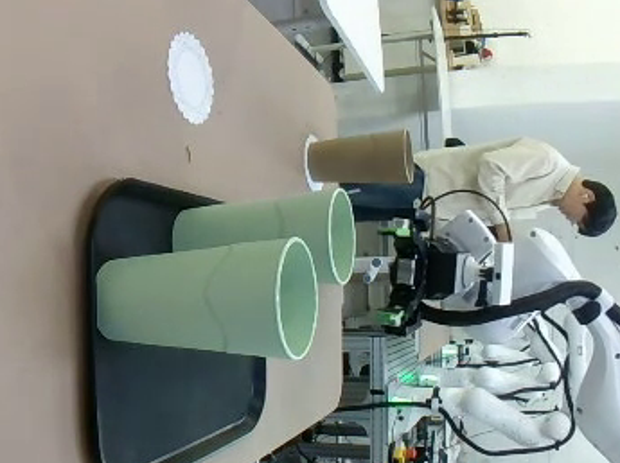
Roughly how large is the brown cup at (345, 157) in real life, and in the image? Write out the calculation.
Real span ≈ 16.6 cm
Endpoints: (306, 157), (412, 157)
Span in the image = 412 − 306 = 106 px
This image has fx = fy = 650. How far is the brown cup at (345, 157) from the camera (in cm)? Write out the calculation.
Depth = focal length × real span ÷ span in the image = 650 × 16.6 ÷ 106 = 101.8 cm
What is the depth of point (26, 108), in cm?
41.2
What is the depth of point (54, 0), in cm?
42.6
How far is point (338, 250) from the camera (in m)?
0.588
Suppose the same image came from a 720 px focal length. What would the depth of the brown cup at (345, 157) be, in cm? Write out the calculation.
Depth = focal length × real span ÷ span in the image = 720 × 16.6 ÷ 106 = 112.8 cm
